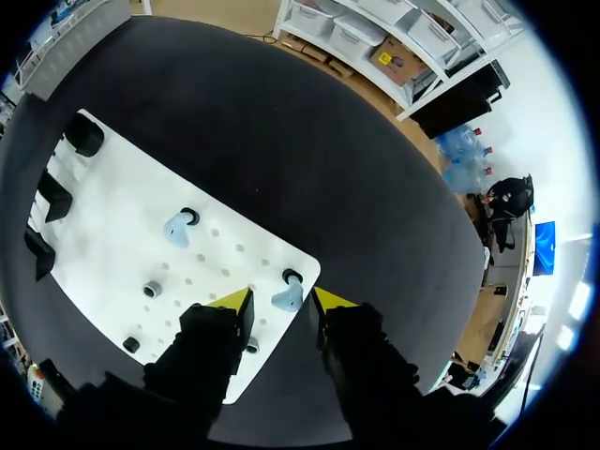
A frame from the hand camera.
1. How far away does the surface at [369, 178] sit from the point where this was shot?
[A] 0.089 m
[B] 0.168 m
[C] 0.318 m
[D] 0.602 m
[B]
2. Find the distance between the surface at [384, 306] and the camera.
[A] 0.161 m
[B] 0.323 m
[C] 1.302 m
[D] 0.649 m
[A]
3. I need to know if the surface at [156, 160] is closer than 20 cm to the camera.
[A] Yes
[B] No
[A]
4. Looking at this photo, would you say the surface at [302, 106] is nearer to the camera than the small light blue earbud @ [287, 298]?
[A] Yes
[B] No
[B]
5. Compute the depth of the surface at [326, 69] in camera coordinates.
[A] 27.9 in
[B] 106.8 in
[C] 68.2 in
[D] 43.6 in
[D]
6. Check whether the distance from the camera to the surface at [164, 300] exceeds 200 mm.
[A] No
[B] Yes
[A]
